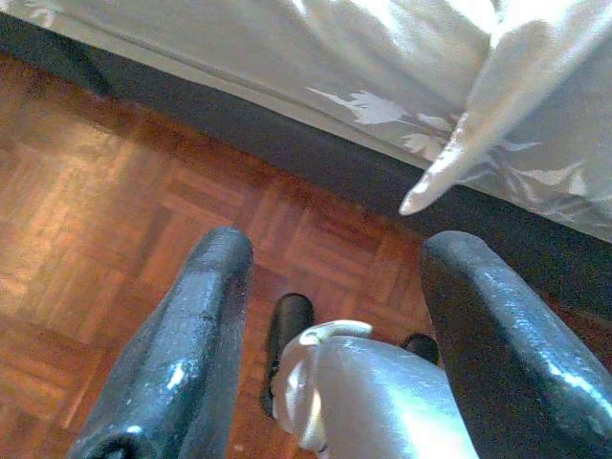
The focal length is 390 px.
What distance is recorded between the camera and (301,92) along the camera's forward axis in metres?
0.372

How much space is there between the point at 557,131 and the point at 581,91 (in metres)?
0.037

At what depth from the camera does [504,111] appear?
0.809 feet

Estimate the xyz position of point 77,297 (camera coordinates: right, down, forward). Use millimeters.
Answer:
(-393, 113, 639)

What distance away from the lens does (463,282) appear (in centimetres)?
7.9

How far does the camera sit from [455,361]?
0.282 feet

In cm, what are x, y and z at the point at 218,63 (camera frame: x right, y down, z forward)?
(-9.2, -16.1, 37.3)

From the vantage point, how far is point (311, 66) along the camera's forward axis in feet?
1.085

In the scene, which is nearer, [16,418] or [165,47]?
[165,47]

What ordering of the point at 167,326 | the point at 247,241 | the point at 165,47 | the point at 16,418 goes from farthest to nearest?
1. the point at 16,418
2. the point at 165,47
3. the point at 247,241
4. the point at 167,326

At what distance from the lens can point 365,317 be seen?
0.687m

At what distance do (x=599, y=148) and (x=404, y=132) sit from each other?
0.162 meters

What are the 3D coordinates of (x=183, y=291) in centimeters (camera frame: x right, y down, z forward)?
(-2.3, 1.1, 6.8)

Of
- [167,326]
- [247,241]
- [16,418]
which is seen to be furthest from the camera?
[16,418]

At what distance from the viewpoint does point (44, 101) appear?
67.0 cm

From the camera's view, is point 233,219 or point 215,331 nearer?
point 215,331

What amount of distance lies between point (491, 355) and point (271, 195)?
63.7 centimetres

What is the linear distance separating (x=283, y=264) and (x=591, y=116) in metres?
0.515

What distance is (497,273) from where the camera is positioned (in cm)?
7.6

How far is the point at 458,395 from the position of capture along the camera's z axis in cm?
8.5

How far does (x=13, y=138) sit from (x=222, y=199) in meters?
0.371

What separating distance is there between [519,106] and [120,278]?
0.635m
